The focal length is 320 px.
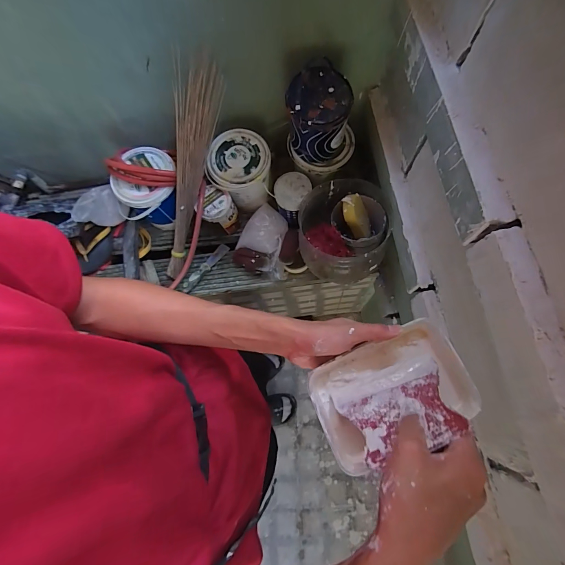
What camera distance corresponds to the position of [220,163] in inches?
34.05

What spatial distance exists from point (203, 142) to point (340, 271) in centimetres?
48.1

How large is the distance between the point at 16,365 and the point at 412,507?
0.900ft

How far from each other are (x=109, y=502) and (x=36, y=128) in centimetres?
99.5

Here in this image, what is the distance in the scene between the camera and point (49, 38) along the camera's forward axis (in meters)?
0.662

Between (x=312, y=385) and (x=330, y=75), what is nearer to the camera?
(x=312, y=385)

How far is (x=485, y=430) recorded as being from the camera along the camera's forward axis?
51.2 cm

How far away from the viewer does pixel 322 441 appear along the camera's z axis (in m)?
1.287

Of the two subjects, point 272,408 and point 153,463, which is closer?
point 153,463

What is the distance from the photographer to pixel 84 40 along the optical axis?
2.204 ft

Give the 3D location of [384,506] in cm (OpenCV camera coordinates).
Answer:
(7.7, 16.6, 24.1)

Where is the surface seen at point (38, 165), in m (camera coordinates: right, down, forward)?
(-0.737, -0.360, 0.987)

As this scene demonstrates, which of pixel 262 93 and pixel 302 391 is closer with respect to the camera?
pixel 262 93

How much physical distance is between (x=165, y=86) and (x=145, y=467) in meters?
0.839

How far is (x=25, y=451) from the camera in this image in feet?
0.602

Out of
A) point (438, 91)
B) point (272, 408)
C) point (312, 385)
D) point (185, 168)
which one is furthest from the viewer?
point (272, 408)

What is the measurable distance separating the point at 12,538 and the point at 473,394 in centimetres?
37.7

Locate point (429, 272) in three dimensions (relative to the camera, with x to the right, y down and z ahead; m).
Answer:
(0.320, -0.023, 0.671)

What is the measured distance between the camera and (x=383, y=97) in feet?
2.560

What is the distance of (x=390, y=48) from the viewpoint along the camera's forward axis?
711 millimetres

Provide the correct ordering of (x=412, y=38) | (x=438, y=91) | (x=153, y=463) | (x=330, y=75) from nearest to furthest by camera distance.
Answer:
(x=153, y=463)
(x=438, y=91)
(x=412, y=38)
(x=330, y=75)

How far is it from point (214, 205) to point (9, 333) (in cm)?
73.6

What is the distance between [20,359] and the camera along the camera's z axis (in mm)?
195
